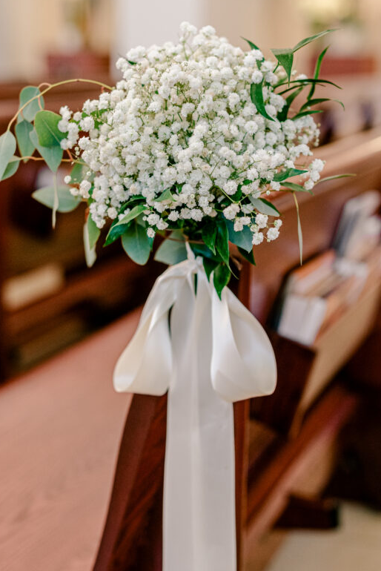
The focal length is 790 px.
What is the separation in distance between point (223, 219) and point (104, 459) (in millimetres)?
710

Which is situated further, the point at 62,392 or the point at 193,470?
the point at 62,392

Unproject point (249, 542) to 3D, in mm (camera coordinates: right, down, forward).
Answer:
(110, 480, 1464)

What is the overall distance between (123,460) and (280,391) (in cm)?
45

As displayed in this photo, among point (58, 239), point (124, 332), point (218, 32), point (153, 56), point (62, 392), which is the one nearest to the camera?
point (153, 56)

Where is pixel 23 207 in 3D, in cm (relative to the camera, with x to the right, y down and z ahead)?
(-57, -27, 268)

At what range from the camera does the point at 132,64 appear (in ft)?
3.14

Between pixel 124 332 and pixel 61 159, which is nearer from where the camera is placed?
pixel 61 159

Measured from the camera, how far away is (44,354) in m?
3.03

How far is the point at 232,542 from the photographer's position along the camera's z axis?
1074 mm

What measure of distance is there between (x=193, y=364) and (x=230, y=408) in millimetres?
84

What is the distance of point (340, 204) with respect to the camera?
160cm

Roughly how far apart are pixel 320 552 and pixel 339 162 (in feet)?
3.27

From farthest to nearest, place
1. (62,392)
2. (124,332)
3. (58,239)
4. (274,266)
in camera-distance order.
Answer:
(58,239) → (124,332) → (62,392) → (274,266)

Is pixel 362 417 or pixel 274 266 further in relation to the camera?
pixel 362 417

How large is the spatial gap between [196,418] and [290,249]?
40cm

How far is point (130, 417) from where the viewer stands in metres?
1.01

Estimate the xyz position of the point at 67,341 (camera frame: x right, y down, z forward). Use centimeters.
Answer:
(-50, 23, 317)

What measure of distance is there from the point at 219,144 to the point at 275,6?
682 cm

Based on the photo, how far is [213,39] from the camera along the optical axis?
3.19ft

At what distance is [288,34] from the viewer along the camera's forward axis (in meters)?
7.26

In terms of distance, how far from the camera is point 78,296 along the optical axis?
9.81 ft

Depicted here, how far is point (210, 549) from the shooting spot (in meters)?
1.07
